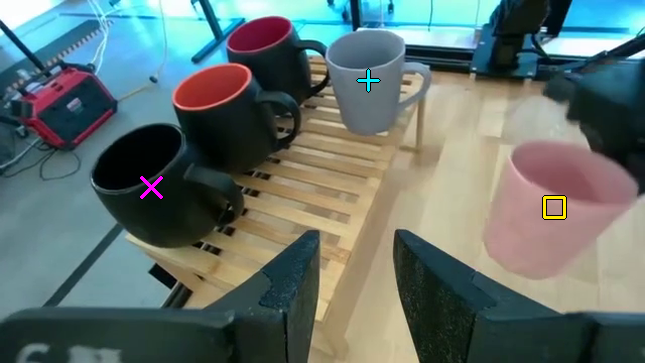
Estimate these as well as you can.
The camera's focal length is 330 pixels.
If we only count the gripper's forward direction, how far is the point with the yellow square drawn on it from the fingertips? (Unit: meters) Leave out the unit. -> 0.114
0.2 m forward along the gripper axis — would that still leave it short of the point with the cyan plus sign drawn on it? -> yes
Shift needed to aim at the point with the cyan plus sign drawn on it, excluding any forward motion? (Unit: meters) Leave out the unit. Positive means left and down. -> (-0.035, -0.041)
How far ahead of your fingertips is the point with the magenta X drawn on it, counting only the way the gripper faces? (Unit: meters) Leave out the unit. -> 0.155
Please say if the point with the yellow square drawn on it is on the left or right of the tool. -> right
